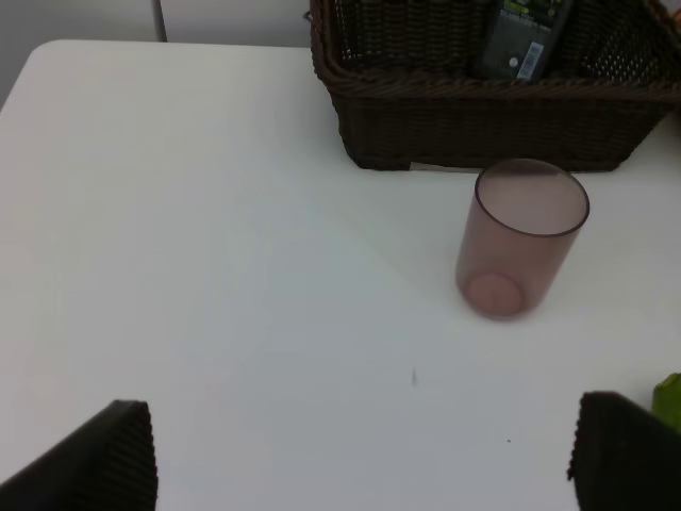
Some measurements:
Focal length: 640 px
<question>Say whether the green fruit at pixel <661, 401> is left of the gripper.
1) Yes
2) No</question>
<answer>2) No</answer>
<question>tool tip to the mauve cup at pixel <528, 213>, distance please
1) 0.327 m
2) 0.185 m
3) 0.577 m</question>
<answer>1) 0.327 m</answer>
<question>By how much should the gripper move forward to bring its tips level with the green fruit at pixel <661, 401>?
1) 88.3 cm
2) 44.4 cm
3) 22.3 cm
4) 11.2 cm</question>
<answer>3) 22.3 cm</answer>
